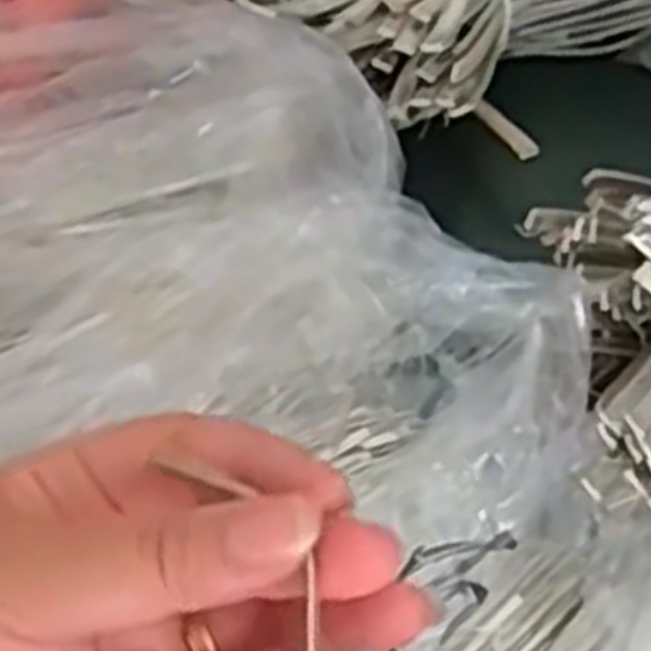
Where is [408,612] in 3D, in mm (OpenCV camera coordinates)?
(16, 57, 245)

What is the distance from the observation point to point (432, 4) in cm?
48.7

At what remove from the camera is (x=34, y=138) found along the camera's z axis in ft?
1.30

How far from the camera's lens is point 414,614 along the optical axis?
0.806ft

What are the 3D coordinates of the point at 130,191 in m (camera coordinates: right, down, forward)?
(-0.062, -0.042, 0.402)

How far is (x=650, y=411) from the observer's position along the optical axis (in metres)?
0.38

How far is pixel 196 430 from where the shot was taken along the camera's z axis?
0.26 meters

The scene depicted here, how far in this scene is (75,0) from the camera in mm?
463

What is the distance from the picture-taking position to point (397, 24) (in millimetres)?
484

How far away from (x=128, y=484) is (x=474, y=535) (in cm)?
12.0

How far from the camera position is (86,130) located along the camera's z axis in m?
0.39

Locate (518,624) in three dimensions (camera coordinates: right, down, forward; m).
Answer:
(0.063, 0.097, 0.396)

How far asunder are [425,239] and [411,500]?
3.65 inches

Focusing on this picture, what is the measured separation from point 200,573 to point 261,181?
0.632 ft

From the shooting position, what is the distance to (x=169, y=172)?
402 millimetres

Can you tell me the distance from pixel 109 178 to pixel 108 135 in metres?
0.01
